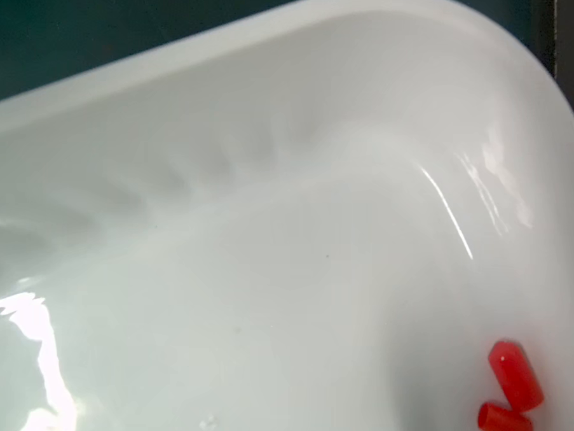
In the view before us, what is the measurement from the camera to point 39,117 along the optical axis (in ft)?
0.358

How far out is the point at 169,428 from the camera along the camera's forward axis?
151mm

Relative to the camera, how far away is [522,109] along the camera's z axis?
11.4 cm

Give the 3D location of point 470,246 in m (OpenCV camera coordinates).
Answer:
(0.074, 0.011, 0.160)

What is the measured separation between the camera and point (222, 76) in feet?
0.368

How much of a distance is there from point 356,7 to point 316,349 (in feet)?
0.345

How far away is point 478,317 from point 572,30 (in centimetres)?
11.2

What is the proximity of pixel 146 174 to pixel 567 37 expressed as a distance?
0.163 metres

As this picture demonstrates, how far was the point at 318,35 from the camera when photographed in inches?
4.29

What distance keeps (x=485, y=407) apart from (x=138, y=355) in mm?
124

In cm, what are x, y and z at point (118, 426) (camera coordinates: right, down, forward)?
(-5.5, 6.7, 15.1)

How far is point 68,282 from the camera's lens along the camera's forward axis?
15.8 cm

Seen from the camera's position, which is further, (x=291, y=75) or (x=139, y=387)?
(x=139, y=387)

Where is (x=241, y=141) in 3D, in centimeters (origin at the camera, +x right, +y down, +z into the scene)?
(-1.3, -2.2, 14.9)

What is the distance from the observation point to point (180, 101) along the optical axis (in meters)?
0.118

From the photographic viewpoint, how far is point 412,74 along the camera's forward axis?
13.2cm

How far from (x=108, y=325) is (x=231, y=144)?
7.1cm

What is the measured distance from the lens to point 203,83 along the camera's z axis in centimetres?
11.3

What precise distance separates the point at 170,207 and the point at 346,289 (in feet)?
0.224

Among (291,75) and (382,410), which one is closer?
(291,75)
